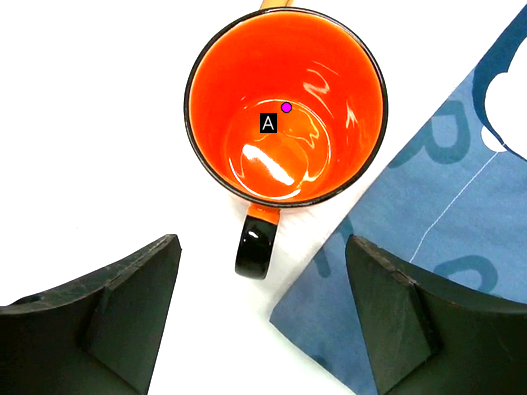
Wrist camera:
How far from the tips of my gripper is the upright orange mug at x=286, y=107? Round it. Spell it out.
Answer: Ten centimetres.
